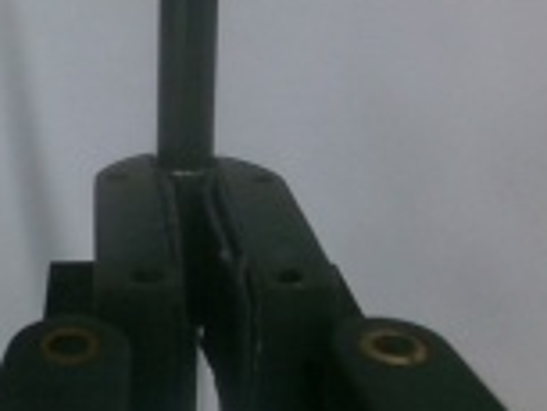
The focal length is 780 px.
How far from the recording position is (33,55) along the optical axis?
20.7 centimetres

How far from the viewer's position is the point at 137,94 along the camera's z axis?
0.685 ft

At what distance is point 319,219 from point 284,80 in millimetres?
41

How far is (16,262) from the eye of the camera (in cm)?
18.8

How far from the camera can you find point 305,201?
0.208m

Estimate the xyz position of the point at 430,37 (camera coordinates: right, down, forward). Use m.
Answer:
(0.043, -0.048, 0.230)

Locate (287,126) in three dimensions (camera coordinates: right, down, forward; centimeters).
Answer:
(0.3, -2.1, 21.3)

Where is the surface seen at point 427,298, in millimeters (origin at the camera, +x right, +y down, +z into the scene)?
(37, 23, 205)

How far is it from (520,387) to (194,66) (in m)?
0.145

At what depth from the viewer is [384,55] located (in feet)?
0.741

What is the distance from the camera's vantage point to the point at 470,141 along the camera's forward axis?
221mm

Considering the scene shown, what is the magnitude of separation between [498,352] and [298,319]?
14.5 cm

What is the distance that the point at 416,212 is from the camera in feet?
0.695

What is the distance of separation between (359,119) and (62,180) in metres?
0.081

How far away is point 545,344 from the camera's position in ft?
0.677

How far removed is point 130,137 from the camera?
0.204 m
